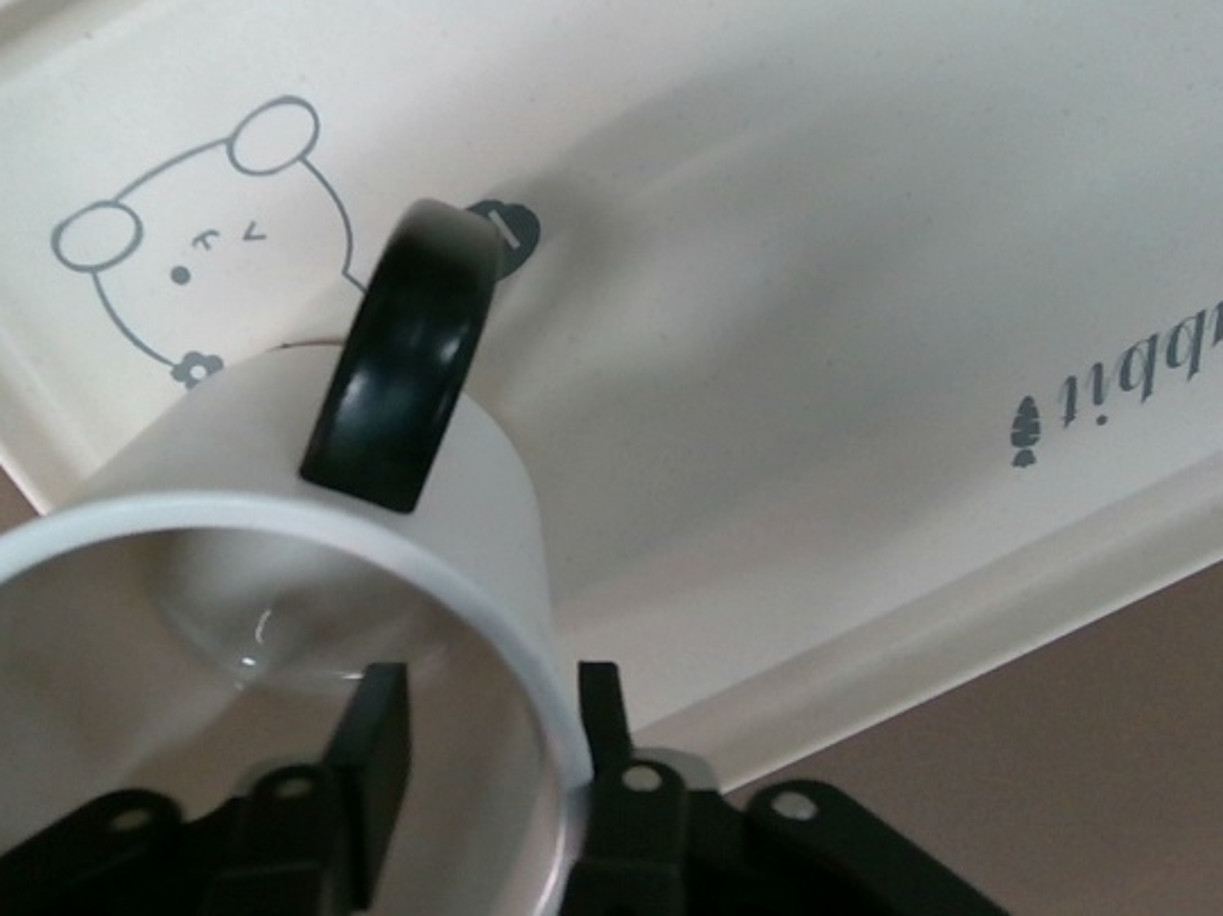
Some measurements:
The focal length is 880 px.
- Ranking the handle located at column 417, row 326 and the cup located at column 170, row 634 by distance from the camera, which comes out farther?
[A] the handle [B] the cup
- B
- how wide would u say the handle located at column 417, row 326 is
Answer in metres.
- 0.016 meters
